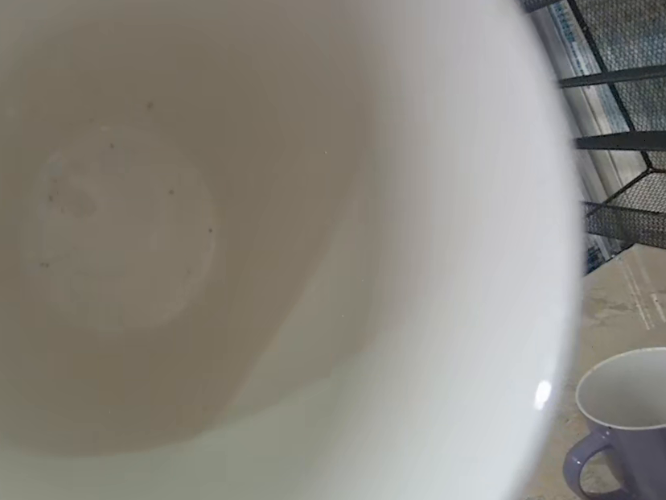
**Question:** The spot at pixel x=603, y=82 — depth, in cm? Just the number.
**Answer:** 72.9

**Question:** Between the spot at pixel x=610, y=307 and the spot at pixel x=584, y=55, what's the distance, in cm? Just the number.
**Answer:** 27.8

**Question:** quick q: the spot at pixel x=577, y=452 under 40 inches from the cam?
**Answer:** yep

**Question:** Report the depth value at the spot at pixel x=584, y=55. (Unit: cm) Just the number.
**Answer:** 74.3

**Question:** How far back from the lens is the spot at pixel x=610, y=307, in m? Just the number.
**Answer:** 0.722

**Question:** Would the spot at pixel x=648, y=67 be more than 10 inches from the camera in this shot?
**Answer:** yep

